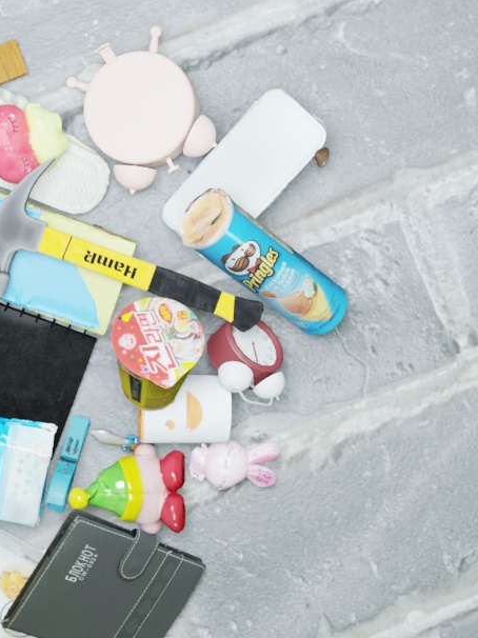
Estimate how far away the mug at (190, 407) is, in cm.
115.0
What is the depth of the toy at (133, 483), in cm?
115.1
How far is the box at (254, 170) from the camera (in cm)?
112.6
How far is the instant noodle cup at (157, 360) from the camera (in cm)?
107.3
